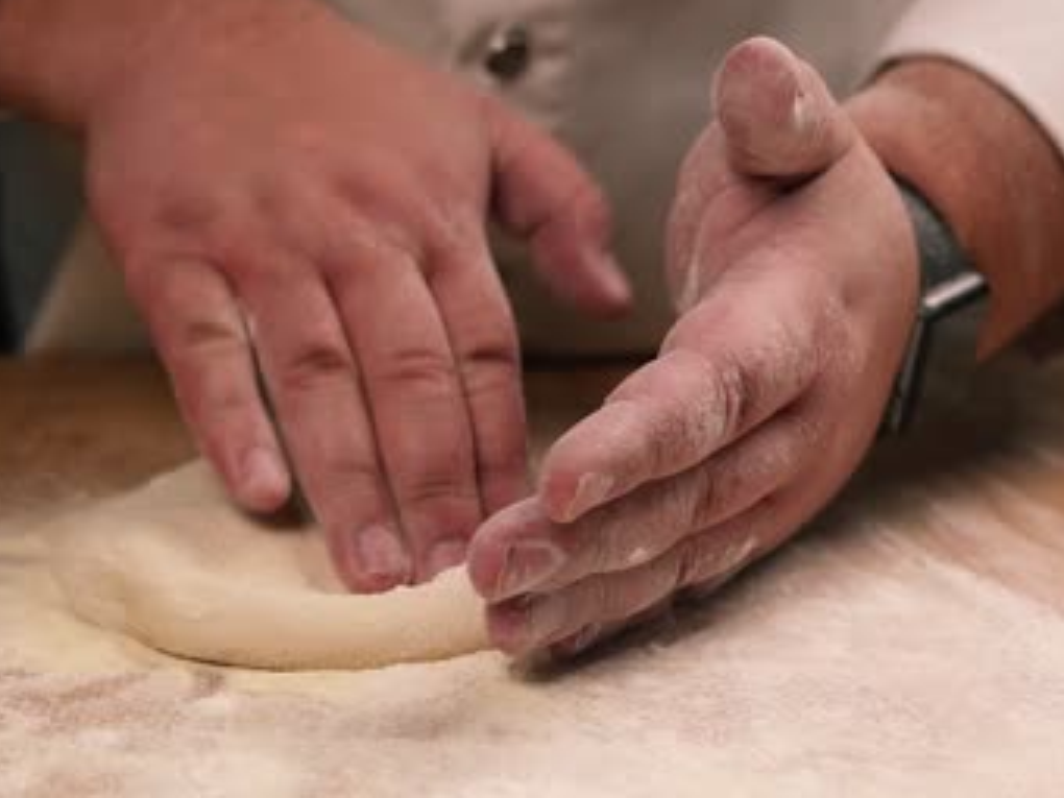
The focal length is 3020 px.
What's the distance to the black wristwatch strap from the camera position in mm? A rough figure will do. Answer: Approx. 691 mm
